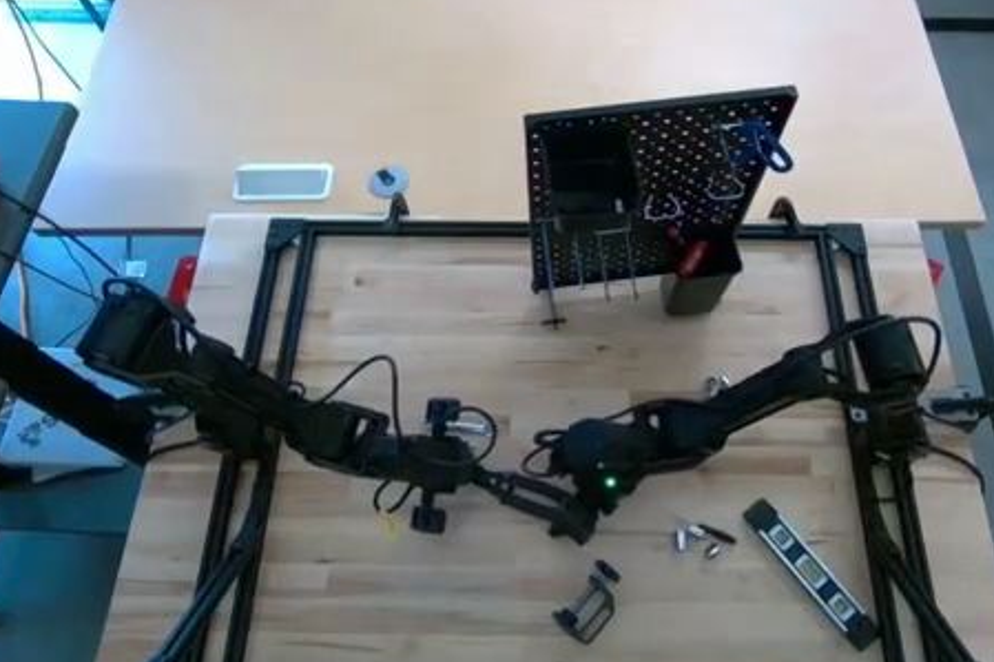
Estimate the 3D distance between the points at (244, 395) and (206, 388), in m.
0.042
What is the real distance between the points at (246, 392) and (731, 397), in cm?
51.6
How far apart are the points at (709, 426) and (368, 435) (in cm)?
40.4
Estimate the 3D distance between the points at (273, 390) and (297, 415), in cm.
4.5
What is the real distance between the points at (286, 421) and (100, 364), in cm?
18.6
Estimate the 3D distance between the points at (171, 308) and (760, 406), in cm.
61.6
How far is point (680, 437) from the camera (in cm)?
82.4
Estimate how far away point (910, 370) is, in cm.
67.9
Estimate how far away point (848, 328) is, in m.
0.731
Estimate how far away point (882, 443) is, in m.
0.906
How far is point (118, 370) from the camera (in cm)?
66.9
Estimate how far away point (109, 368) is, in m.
0.667
